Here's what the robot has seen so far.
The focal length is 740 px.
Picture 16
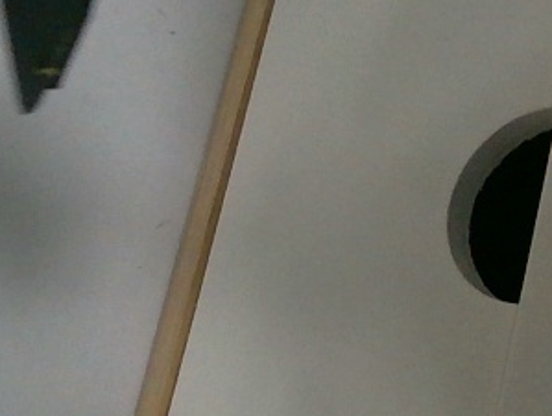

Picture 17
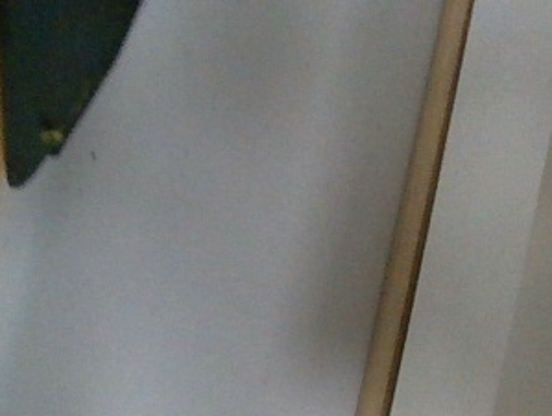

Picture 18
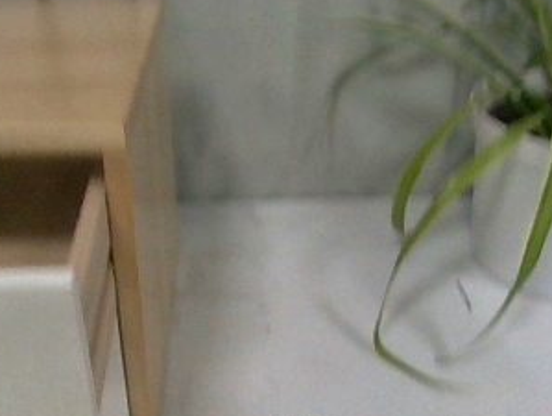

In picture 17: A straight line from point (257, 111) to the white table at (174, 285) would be 7.1 centimeters long.
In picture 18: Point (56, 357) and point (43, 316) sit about 1.7 centimeters from each other.
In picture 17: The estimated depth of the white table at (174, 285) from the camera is 24.6 centimeters.
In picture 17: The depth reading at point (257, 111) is 27.1 centimeters.
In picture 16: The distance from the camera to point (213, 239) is 24.2 centimeters.
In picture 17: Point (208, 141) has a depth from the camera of 25.7 centimeters.
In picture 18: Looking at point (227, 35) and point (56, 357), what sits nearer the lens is point (56, 357).
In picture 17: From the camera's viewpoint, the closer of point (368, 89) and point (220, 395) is point (220, 395).
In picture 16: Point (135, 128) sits 22.7 centimeters from the camera.
